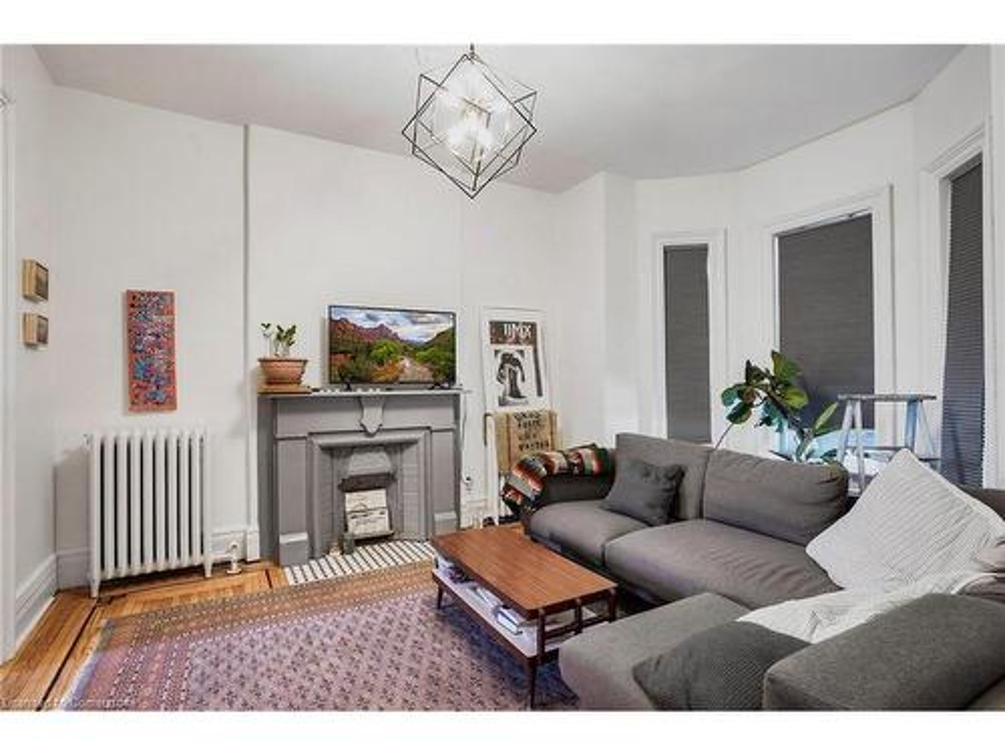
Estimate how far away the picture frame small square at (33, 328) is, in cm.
241.6
